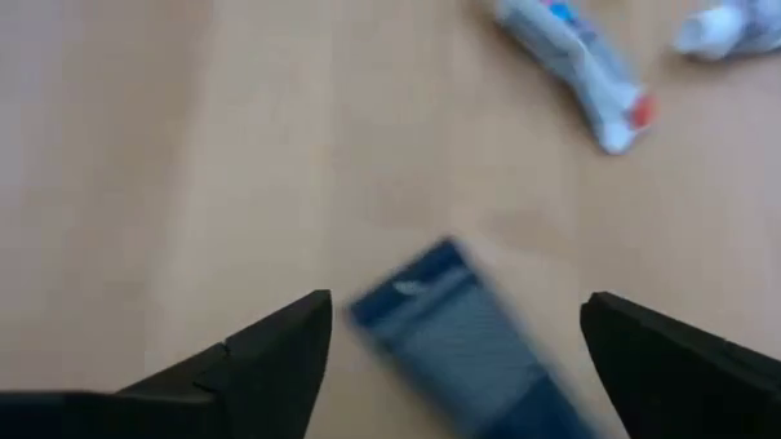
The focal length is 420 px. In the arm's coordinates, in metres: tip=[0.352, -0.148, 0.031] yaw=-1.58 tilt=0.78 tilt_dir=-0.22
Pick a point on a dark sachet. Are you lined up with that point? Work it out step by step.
Dark sachet: at (452, 341)
Spot straight below the gripper: (427, 328)
Error right in the image ≈ 0.008 m
Error up in the image ≈ -0.004 m
Image right, in the arm's axes = (cos(yaw), sin(yaw)) = (cos(-1.58), sin(-1.58)) = (-0.009, -1.000)
Image up, in the arm's axes = (-sin(yaw), cos(yaw)) = (1.000, -0.009)
Move = error right · image right + error up · image up = 0.008 · (-0.009, -1.000) + (-0.004) · (1.000, -0.009) = (-0.004, -0.008) m
Goal = tip + move = (0.352, -0.148) + (-0.004, -0.008) = (0.348, -0.156) m
Length of the move = √((-0.004)² + (-0.008)²) = 0.009 m
Lined up (within 0.02 m)? 0.009 < 0.02, so yes
